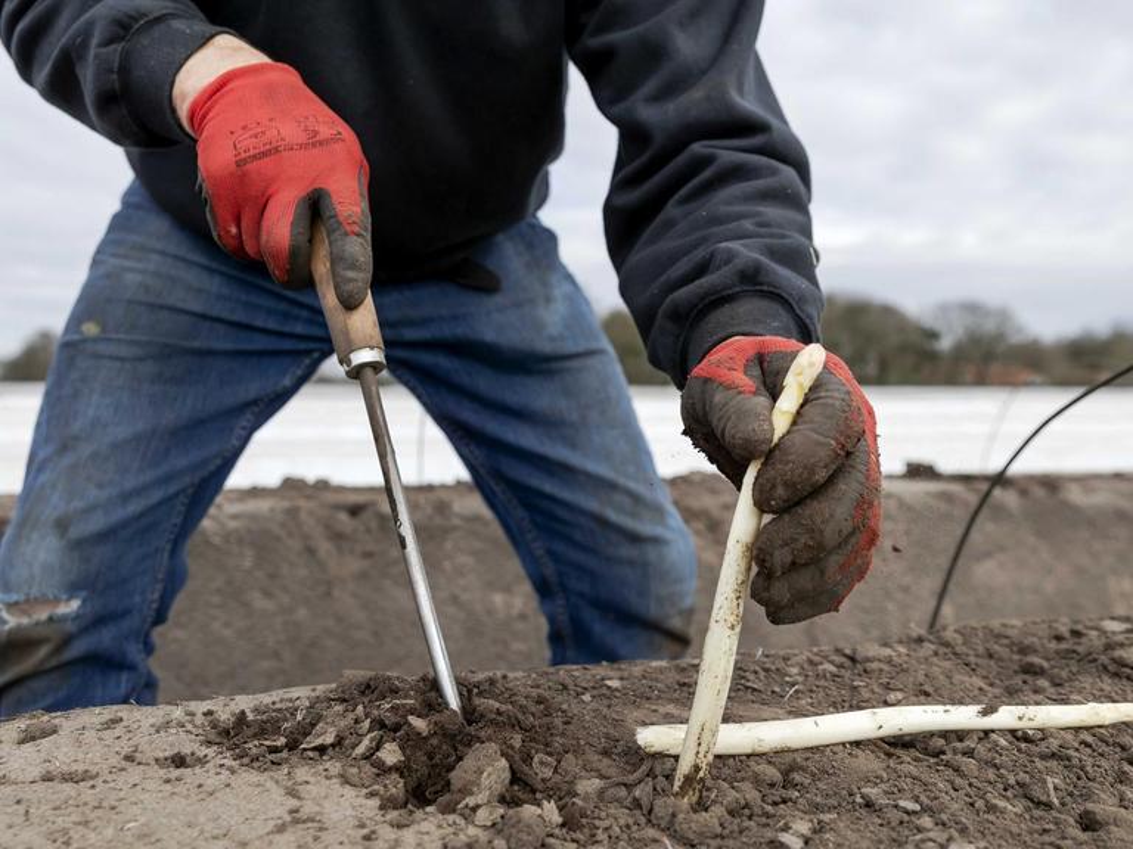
1. Could you figure out which of the metal tool blade near (407, 537) and the white asparagus spear near (735, 593) is farther away?
(1) the metal tool blade (2) the white asparagus spear
(1) the metal tool blade
2. Determine whether the point at (677, 580) is positioned farther from the camera than the red work glove near (792, 469).
(1) No (2) Yes
(2) Yes
3. Give the depth of the point at (635, 286) relative to the camera.
(1) 172.3 cm (2) 101.7 cm (3) 291.8 cm
(2) 101.7 cm
4. From the camera, how far is the sweatshirt cuff near (741, 325)?
(1) 157.3 cm (2) 272.7 cm (3) 90.8 cm (4) 472.8 cm
(3) 90.8 cm
5. Where along the depth axis is the point at (345, 46), counting from the camera?
(1) 110.0 cm (2) 59.7 cm (3) 202.7 cm
(1) 110.0 cm
